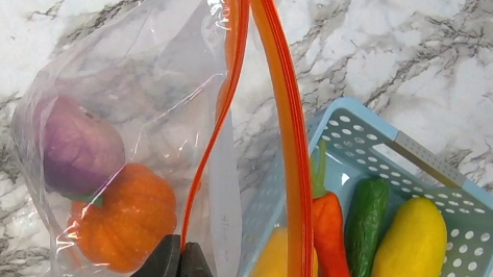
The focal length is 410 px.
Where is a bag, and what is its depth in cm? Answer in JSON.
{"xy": [95, 164], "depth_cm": 28.4}
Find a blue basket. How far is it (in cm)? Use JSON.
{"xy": [364, 146], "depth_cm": 36.4}
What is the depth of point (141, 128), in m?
0.359
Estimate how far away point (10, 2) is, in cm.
33.5
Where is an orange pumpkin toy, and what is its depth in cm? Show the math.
Position in the image: (116, 232)
Opposite edges: (82, 251), (171, 188)
Span in the image = sqrt((171 - 82)**2 + (251 - 188)**2) = 109 px
True span ~ 8.0 cm
Distance = focal length * true span / span in the image = 410 * 8.0 / 109 = 30.1 cm
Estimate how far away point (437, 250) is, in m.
0.376
